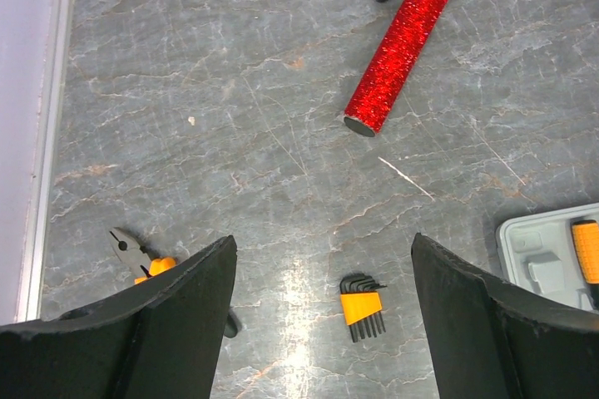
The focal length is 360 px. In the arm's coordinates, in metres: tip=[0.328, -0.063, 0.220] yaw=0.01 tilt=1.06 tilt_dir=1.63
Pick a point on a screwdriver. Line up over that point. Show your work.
Screwdriver: at (591, 249)
Where the gripper would land: (342, 257)
Error right in the image: about 0.222 m
Error up in the image: about 0.006 m
Image right, in the arm's axes = (cos(yaw), sin(yaw)) = (cos(0.01), sin(0.01)) = (1.000, 0.010)
Image up, in the arm's axes = (-sin(yaw), cos(yaw)) = (-0.010, 1.000)
Move = error right * image right + error up * image up = 0.222 * (1.000, 0.010) + 0.006 * (-0.010, 1.000) = (0.222, 0.008) m
Goal = tip + move = (0.328, -0.063) + (0.222, 0.008) = (0.550, -0.055) m
Length of the move = sqrt(0.222^2 + 0.008^2) = 0.222 m
Lined up before the move (within 0.02 m)? 0.222 >= 0.02, so no
